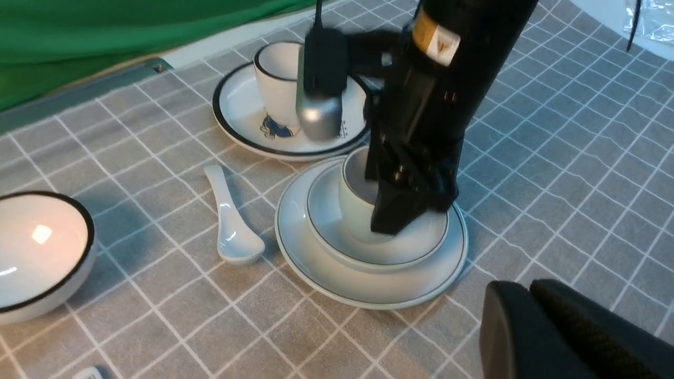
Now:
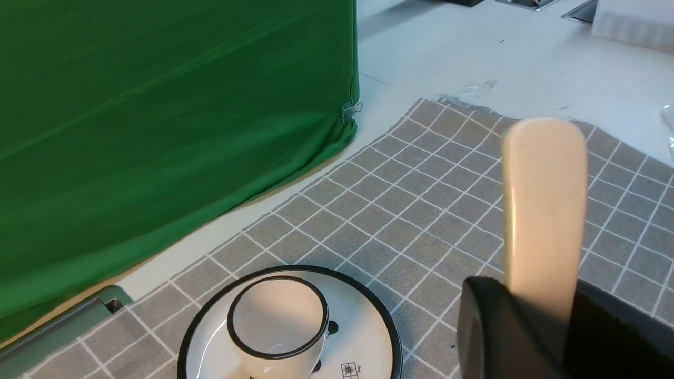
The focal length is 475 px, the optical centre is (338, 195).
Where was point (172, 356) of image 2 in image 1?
[206, 101]
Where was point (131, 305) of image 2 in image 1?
[173, 70]
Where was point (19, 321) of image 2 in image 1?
[89, 65]
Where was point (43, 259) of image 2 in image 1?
[110, 18]
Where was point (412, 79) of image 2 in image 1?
out of view
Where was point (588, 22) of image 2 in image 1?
out of view
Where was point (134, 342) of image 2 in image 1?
[177, 91]
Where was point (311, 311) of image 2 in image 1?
hidden
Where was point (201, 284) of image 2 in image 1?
[227, 65]
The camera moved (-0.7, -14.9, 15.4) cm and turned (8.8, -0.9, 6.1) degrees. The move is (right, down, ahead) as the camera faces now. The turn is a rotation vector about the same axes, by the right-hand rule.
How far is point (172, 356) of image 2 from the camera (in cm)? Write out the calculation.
Same point in image 1: (206, 101)
Lens distortion: small
Without the rotation = (206, 101) rotated by (-8.8, 0.9, -6.1) degrees = (211, 189)
Shift in y = 189 - 356 = -167 px
Pixels from centre = 189 - 195 = -6 px
Depth = (focal length * move down - pixels from centre * move ahead) / shift = (475 * (-14.9) - (-6) * 15.4) / (-167) = (-7077.5 - (-92.4)) / (-167) = -6985.1 / (-167) = 41.8 cm
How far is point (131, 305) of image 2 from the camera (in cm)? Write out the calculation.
Same point in image 1: (173, 70)
Lens distortion: small
Without the rotation = (173, 70) rotated by (-8.8, 0.9, -6.1) degrees = (177, 163)
Shift in y = 163 - 305 = -142 px
Pixels from centre = 163 - 195 = -32 px
Depth = (focal length * move down - pixels from centre * move ahead) / shift = (475 * (-14.9) - (-32) * 15.4) / (-142) = (-7077.5 - (-492.8)) / (-142) = -6584.7 / (-142) = 46.4 cm
